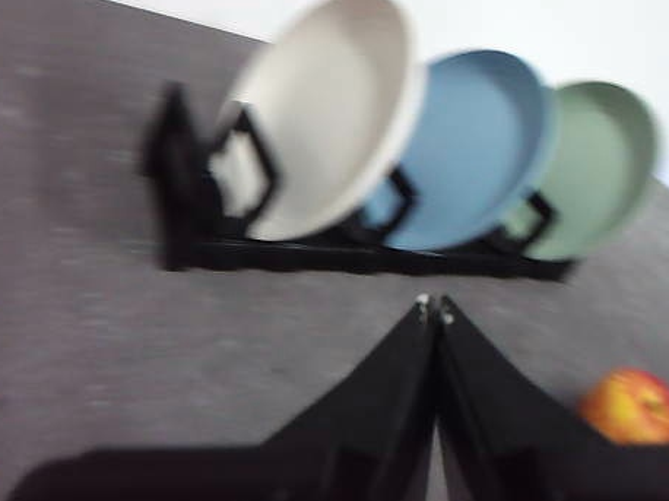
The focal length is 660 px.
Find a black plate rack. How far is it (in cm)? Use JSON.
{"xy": [200, 235], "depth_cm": 44.8}
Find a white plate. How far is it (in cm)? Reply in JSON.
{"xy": [333, 92], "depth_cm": 52.2}
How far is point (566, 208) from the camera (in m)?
0.648
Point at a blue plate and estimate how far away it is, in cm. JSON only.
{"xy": [479, 148], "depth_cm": 56.5}
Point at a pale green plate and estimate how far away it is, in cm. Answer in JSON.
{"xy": [596, 177], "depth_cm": 65.1}
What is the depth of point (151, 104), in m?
0.601
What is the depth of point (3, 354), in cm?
33.7
